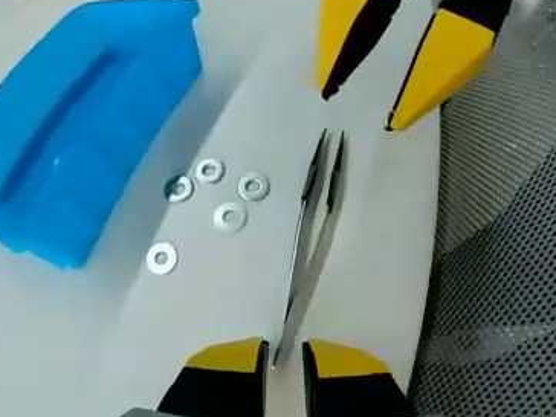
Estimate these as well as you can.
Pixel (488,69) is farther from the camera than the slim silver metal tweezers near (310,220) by 2.8 cm.
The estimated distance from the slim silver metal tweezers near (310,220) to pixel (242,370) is 8.7 cm.
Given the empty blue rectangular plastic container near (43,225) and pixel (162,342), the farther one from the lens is pixel (162,342).
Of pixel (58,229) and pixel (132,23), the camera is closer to pixel (58,229).
